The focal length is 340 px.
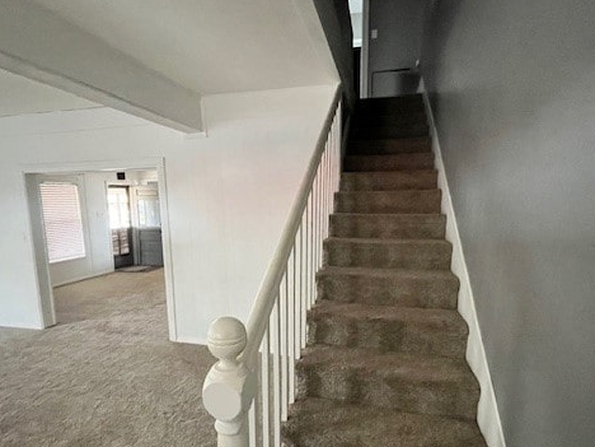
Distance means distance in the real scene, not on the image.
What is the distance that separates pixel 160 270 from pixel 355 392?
6269 mm

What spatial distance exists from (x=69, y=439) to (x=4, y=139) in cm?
337

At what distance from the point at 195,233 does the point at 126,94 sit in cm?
141

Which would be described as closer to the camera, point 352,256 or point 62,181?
point 352,256

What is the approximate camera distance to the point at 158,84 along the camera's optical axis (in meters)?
2.56

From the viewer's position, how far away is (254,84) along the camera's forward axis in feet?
9.42

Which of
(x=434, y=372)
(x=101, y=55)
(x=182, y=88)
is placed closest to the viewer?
(x=434, y=372)

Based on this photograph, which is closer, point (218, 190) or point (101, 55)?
point (101, 55)

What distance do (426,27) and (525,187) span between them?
10.1 ft

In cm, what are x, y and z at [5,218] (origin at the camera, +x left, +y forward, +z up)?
(332, 388, 4)

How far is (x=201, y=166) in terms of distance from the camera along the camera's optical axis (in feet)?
10.7

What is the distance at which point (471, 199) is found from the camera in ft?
5.74

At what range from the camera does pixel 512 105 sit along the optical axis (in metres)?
1.26

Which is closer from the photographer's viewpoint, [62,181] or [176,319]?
[176,319]

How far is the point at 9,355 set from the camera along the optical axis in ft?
10.2

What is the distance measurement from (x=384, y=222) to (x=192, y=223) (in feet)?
6.14

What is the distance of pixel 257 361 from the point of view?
39.0 inches

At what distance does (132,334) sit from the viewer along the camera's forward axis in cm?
359

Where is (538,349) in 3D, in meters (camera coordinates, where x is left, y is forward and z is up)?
(-0.71, 0.98, -0.38)

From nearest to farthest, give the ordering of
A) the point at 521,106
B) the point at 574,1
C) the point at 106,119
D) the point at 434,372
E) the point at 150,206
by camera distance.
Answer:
1. the point at 574,1
2. the point at 521,106
3. the point at 434,372
4. the point at 106,119
5. the point at 150,206

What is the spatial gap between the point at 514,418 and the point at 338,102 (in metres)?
2.24

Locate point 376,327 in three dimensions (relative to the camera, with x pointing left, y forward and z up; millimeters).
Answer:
(-417, 1740, -553)

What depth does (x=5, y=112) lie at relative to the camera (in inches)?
138
